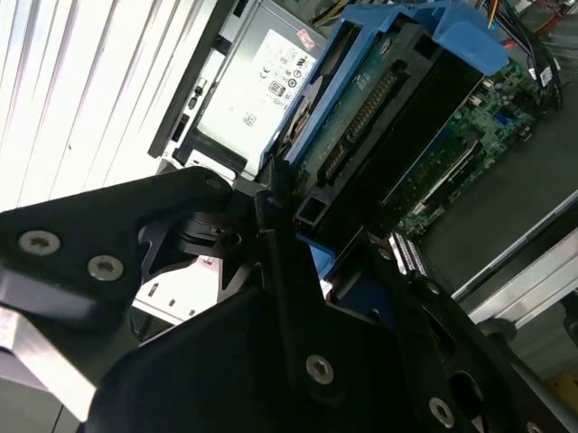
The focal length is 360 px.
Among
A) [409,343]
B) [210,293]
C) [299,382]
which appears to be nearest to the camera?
[299,382]

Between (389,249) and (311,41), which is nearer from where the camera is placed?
(389,249)

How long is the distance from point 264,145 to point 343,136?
0.21 metres

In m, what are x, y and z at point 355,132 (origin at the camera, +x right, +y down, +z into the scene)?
(0.022, -0.027, 0.116)

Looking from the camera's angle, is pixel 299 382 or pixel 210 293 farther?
pixel 210 293

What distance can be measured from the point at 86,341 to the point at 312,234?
81 millimetres

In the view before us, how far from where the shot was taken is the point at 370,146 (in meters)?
0.11

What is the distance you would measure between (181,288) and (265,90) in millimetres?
433

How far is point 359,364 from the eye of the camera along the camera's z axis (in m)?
0.07

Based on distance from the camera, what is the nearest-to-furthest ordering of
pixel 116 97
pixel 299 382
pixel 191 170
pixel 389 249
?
pixel 299 382 → pixel 191 170 → pixel 389 249 → pixel 116 97

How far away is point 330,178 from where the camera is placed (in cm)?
12.1

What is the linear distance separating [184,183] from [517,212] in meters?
0.38

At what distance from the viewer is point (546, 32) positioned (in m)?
0.34

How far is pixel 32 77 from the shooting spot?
0.45 metres

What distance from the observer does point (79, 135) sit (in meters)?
0.49

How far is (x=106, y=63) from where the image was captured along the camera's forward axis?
437mm

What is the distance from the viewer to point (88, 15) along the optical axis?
0.41 metres

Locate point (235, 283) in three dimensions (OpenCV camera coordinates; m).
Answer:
(-0.014, 0.019, 0.100)

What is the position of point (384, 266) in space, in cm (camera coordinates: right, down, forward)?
(3.1, 1.7, 11.5)

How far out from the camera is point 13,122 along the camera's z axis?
0.48 m

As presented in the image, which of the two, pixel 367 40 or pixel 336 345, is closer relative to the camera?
pixel 336 345

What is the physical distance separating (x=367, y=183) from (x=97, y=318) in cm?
8.8

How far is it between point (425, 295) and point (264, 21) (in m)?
0.24
